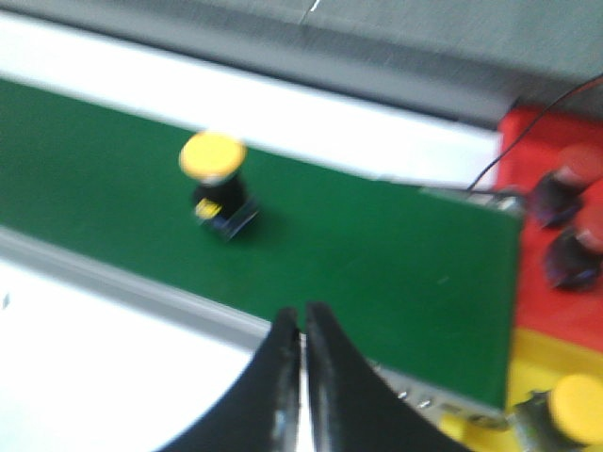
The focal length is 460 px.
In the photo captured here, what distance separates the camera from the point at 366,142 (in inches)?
19.13

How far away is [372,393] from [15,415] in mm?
345

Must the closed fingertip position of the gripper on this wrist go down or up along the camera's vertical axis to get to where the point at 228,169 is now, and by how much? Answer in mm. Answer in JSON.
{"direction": "up", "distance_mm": 59}

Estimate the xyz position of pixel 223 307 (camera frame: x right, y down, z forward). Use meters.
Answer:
(-0.048, 0.060, 0.299)

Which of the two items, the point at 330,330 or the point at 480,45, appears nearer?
the point at 330,330

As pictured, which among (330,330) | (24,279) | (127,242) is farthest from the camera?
(24,279)

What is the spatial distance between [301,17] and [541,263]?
318 millimetres

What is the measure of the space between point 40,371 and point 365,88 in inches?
15.95

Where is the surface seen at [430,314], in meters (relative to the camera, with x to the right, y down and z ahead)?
(0.084, 0.064, 0.298)

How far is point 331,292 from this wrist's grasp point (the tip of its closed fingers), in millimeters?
192

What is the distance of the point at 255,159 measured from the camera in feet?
1.23

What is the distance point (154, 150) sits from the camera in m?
0.38

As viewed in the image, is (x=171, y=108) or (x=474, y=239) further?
(x=171, y=108)

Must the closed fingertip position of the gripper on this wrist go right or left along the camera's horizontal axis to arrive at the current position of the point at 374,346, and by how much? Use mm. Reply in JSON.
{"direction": "right", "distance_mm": 44}

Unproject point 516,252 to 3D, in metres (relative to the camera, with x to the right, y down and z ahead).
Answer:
(0.153, 0.026, 0.328)

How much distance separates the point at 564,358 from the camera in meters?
0.33

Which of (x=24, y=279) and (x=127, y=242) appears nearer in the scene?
(x=127, y=242)

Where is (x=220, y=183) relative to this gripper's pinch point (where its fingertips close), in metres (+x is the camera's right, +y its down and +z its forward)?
(-0.051, -0.052, 0.169)

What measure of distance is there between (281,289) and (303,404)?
8.0 cm

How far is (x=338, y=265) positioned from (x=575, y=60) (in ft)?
0.98

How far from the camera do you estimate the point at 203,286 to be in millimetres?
307

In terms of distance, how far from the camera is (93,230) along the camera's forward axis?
33.2cm

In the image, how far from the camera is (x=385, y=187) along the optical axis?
0.36m

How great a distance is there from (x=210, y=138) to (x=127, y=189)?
0.346 ft

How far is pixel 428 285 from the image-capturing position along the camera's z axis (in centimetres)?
31.0

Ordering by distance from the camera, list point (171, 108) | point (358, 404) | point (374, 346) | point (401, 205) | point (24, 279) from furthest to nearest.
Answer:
point (171, 108), point (24, 279), point (401, 205), point (374, 346), point (358, 404)

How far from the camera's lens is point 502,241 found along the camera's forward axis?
1.086 ft
